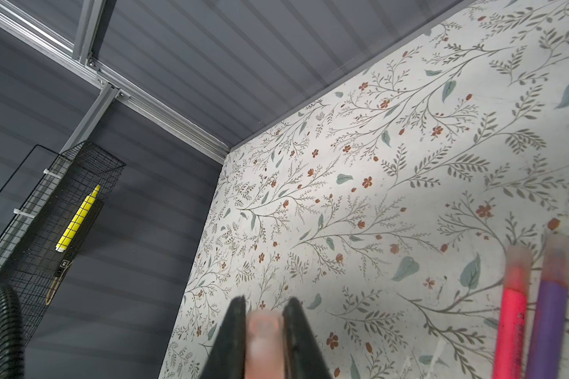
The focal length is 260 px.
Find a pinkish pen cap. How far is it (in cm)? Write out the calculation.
Pixel: (518, 258)
Edge pixels: (514, 289), (520, 244)
Apparent size = √((520 − 514)² + (289 − 244)²) = 45 px
Real size ≈ 3.6 cm
Depth = focal length × real size / apparent size = 260 × 3.6 / 45 = 20.8 cm
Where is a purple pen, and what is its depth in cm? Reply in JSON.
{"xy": [544, 351], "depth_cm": 18.7}
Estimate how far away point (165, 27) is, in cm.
57.4
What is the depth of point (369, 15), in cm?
47.0
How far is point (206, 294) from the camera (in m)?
0.575
